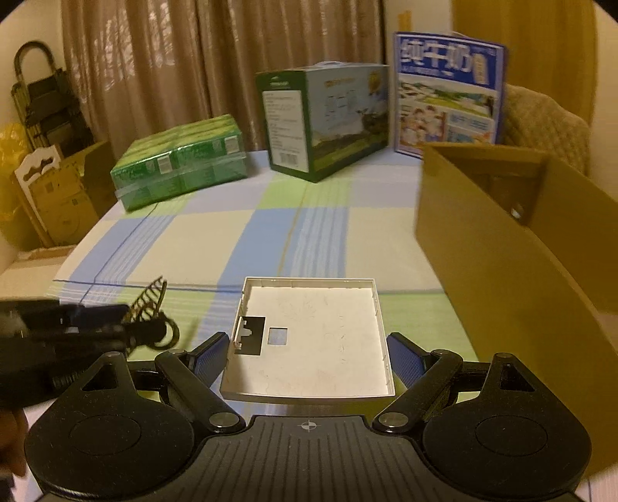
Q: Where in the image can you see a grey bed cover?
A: Not in view
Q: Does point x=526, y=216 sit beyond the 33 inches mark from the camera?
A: Nope
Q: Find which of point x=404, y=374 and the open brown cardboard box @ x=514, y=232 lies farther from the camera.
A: The open brown cardboard box @ x=514, y=232
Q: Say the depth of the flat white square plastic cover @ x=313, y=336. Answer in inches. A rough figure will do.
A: Approx. 6 inches
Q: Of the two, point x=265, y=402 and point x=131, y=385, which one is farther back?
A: Point x=265, y=402
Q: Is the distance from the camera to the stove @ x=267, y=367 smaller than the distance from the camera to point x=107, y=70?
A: No stove in view
